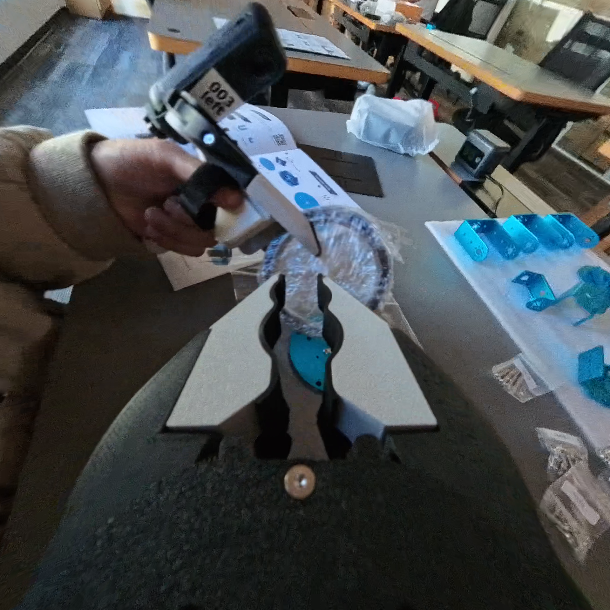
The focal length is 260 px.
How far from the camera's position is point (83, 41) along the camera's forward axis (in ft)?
8.423

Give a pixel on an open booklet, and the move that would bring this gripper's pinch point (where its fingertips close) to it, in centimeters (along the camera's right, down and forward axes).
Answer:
(297,178), offset (-1.1, -18.4, 25.0)

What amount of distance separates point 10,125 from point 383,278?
8.537 feet

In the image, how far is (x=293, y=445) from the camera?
0.635ft

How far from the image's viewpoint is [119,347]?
0.213 m

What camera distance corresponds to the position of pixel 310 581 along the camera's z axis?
38 mm

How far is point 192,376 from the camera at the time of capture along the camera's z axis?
0.076m

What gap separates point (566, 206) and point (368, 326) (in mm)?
3297

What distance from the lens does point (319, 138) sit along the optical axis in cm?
49.9

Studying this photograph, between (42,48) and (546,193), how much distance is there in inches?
188.35

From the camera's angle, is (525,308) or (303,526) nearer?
(303,526)

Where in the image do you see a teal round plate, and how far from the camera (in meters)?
[307, 363], 0.228 meters

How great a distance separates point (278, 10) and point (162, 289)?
1.673 metres

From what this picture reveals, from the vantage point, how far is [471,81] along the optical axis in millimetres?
1401

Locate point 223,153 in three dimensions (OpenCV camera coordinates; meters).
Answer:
(-0.053, -0.099, 0.168)

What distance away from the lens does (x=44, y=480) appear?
0.523 feet

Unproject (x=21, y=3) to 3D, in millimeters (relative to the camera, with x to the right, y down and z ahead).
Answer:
(-2435, -2591, 2201)

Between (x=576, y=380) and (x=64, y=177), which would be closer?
(x=64, y=177)

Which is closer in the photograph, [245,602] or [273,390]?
[245,602]

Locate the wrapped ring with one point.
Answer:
[346, 251]

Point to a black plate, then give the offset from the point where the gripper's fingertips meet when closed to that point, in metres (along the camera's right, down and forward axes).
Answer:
(346,168), offset (0.074, -0.225, 0.298)
